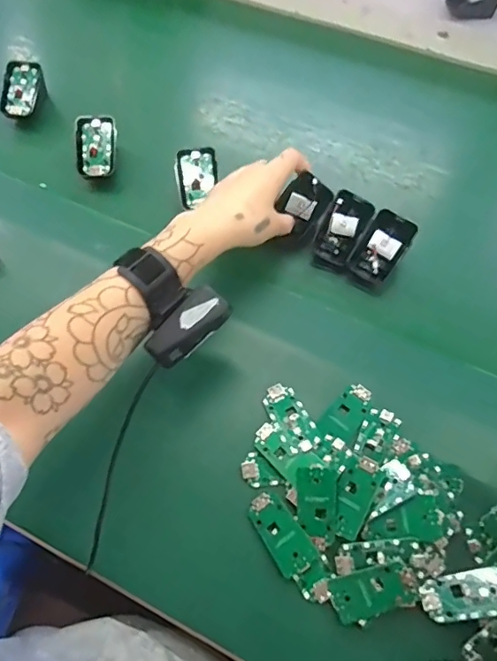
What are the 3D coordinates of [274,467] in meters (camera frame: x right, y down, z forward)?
(0.022, 0.115, 0.411)

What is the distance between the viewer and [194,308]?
378 millimetres

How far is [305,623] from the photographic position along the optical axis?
0.376 meters

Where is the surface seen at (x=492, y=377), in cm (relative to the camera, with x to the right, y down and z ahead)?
(23.8, 4.6, 48.2)

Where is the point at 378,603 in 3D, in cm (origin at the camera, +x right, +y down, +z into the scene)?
(9.6, 20.3, 36.4)

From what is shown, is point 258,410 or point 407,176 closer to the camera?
point 258,410

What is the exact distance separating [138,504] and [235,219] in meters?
0.258

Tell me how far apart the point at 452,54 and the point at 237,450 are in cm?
57.3

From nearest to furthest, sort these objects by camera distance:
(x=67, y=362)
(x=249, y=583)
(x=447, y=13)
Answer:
(x=67, y=362) < (x=249, y=583) < (x=447, y=13)

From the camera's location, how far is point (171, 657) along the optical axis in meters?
0.414

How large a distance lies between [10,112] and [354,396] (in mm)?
512

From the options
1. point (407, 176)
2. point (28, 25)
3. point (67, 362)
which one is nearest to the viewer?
point (67, 362)

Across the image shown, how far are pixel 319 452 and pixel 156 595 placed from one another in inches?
7.07

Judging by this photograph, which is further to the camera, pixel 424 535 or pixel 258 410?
pixel 258 410

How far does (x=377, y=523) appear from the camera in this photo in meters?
0.383

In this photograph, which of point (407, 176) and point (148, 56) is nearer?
point (407, 176)

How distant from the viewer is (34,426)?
12.98 inches

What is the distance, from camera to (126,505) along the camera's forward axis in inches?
16.65

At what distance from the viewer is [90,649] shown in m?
0.415

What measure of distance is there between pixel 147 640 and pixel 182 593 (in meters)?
0.062

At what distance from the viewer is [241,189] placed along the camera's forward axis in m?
0.436

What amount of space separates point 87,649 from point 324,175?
52.5 cm

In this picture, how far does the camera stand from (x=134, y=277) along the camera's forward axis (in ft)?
1.223
